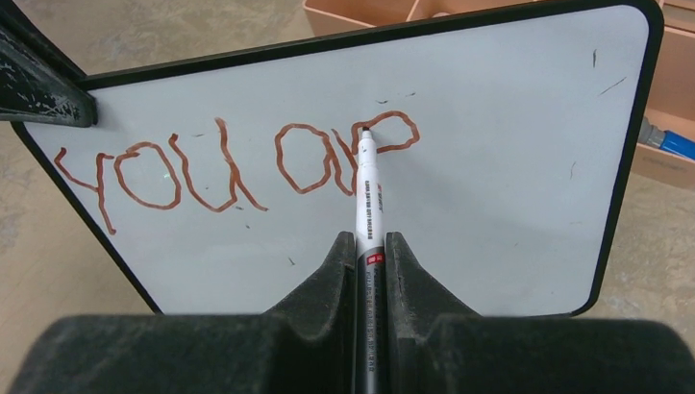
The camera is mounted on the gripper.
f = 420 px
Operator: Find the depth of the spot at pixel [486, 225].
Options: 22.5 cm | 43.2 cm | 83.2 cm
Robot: 22.5 cm
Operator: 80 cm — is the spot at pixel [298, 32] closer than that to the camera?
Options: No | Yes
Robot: Yes
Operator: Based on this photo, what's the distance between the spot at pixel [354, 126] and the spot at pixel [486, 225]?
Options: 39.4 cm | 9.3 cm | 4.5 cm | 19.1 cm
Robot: 9.3 cm
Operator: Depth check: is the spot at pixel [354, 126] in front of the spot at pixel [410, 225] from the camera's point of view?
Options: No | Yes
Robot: Yes
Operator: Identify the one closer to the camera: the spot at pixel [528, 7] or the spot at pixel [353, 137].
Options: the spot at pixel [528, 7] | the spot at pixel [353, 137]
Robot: the spot at pixel [528, 7]
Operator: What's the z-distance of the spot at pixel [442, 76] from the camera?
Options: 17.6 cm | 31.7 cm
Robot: 17.6 cm
